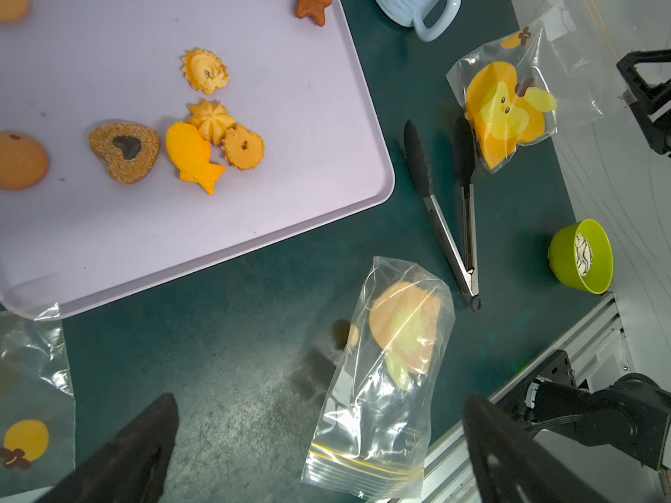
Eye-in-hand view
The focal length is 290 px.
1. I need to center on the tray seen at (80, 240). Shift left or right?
left
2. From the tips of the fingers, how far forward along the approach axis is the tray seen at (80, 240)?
around 14.9 centimetres
